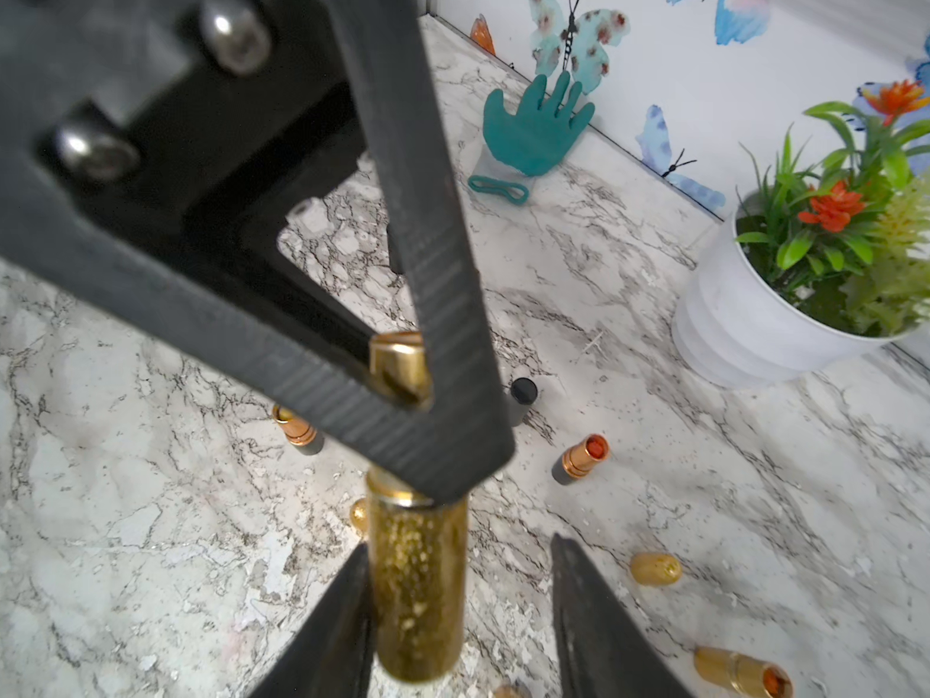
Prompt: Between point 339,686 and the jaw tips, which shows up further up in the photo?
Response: In the photo, the jaw tips appear further up.

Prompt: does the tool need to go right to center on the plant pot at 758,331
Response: Yes.

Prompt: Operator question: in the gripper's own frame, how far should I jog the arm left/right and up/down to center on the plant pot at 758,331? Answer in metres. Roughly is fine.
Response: It's 0.20 metres right and 0.03 metres down.

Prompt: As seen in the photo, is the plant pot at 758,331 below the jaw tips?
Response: No.

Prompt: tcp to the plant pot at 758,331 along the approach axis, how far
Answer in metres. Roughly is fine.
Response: Around 0.19 metres forward.

